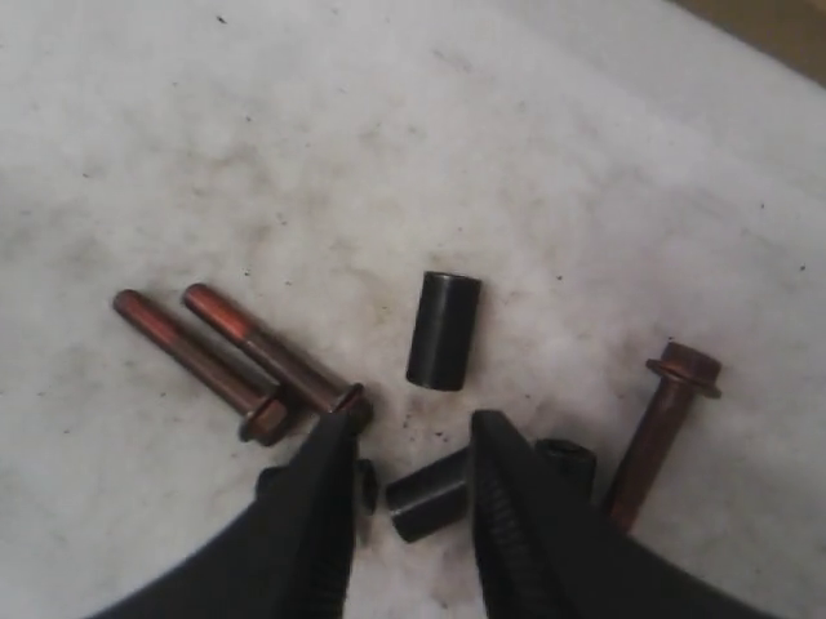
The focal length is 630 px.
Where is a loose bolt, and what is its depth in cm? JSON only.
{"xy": [658, 427], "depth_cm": 17.5}
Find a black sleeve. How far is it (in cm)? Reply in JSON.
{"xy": [433, 495], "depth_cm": 18.1}
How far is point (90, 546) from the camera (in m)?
0.217
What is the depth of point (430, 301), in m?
0.185
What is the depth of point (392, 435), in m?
0.199
